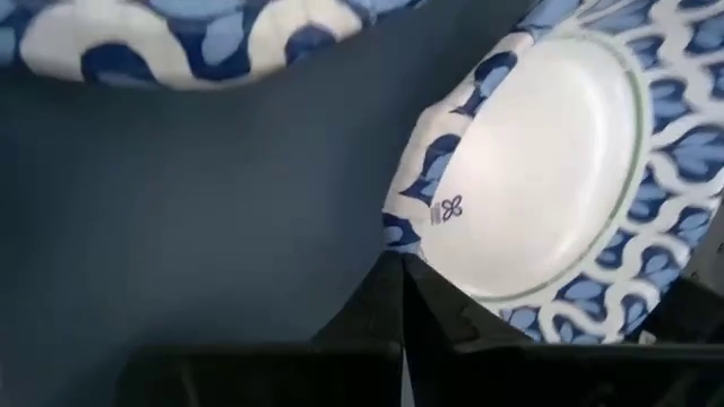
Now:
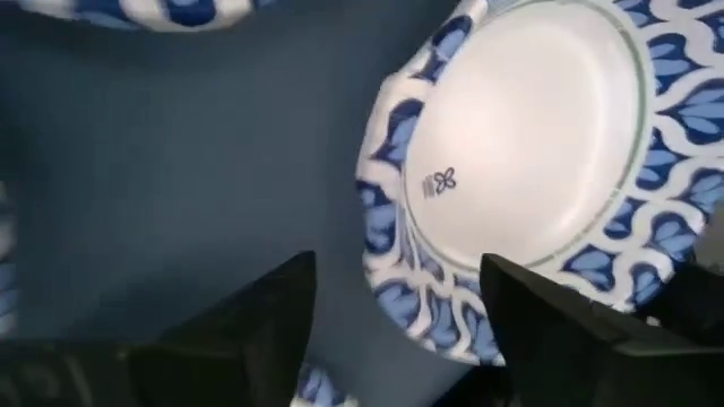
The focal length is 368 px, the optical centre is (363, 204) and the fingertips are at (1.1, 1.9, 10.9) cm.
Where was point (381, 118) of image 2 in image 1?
[418, 152]
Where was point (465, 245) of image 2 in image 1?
[465, 271]
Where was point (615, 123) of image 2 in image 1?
[613, 156]
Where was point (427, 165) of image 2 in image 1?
[440, 195]
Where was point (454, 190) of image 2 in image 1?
[459, 217]
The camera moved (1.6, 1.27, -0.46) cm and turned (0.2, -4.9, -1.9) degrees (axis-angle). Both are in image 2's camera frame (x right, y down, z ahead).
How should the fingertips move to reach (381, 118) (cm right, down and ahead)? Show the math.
Same point in image 1: (418, 152)
Lens distortion: small
Corrected for the turn = (418, 152) rotated by (-0.2, 4.9, 1.9) degrees = (452, 155)
Parallax in x = 452 - 381 = 71 px
Pixels from centre = 452 - 363 = 89 px
Depth = (focal length * move right - pixels from centre * move ahead) / parallax = (368 * 1.6 - 89 * (-0.46)) / 71 = (588.8 - (-40.94)) / 71 = 629.74 / 71 = 8.9 cm
Right of the camera = (x - centre x) * depth / focal length = (381 - 363) * 8.9 / 368 = 0.4 cm
Down from the camera = (y - centre y) * depth / focal length = (118 - 204) * 8.9 / 368 = -2.1 cm
Offset = (right, down, depth) - fingertips = (0.4, -2.1, 8.9) - (1.1, 1.9, 10.9) = (-0.7, -4.0, -2.0) cm
Between the fingers? no
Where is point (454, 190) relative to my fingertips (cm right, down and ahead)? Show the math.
Same point in image 1: (459, 217)
Lens distortion: small
Corrected for the turn = (459, 217) rotated by (-0.2, 4.9, 1.9) degrees = (493, 222)
Parallax in x = 493 - 454 = 39 px
Pixels from centre = 493 - 363 = 130 px
Depth = (focal length * move right - pixels from centre * move ahead) / parallax = (368 * 1.6 - 130 * (-0.46)) / 39 = (588.8 - (-59.8)) / 39 = 648.6 / 39 = 16.6 cm
Right of the camera = (x - centre x) * depth / focal length = (454 - 363) * 16.6 / 368 = 4.1 cm
Down from the camera = (y - centre y) * depth / focal length = (190 - 204) * 16.6 / 368 = -0.6 cm
Offset = (right, down, depth) - fingertips = (4.1, -0.6, 16.6) - (1.1, 1.9, 10.9) = (3.0, -2.5, 5.7) cm
Between the fingers? no
